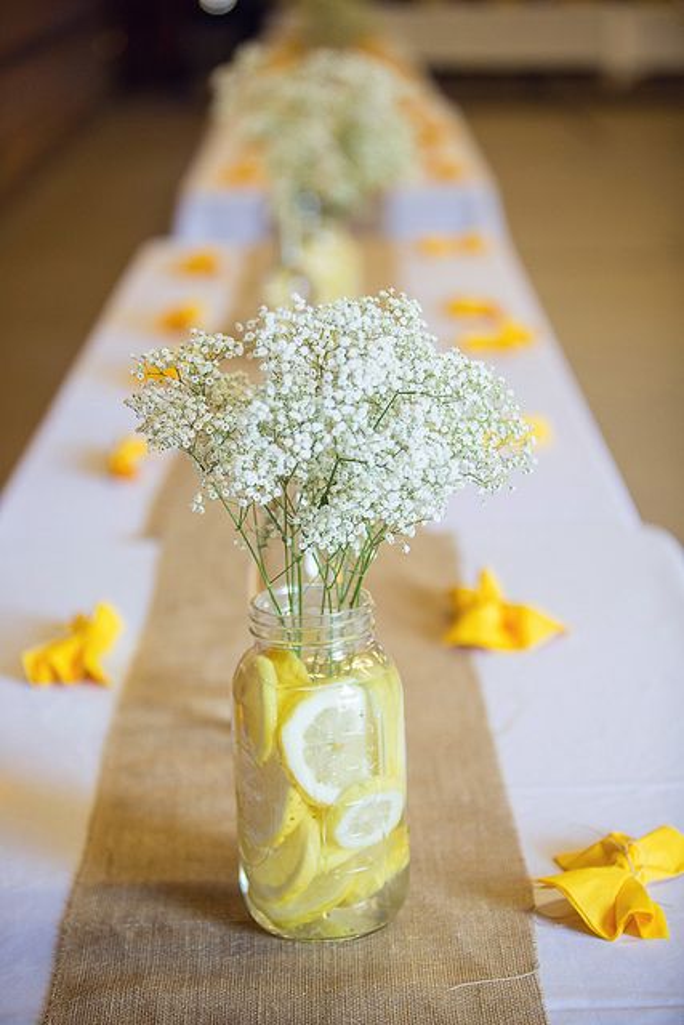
Prompt: the depth at the glass jar seen at column 319, row 771? Use cm. Digits only.
Response: 102.8

Prompt: the lemon slice seen at column 327, row 740 further from lens than the point at column 599, row 602
(yes/no)
Response: No.

Prompt: Identify the one closer to the camera: the point at column 185, row 668 or the point at column 362, row 671.
Response: point at column 362, row 671

Prompt: Compute the depth of the point at column 396, row 825 in camera coordinates. Use cm. Digits only.
Response: 106.0

Prompt: The glass jar seen at column 319, row 771 to the lemon slice seen at column 327, row 740, how far? Use cm. Digits only.
Response: 1.6

Prompt: In three-dimensional space, how far apart are the point at column 185, row 668 and the point at column 396, row 825? Use cm. Digits only.
Response: 34.4

Prompt: Tell me the distance between the point at column 362, row 671 and the point at column 599, row 602. Use cm. Digits only.
Response: 44.6

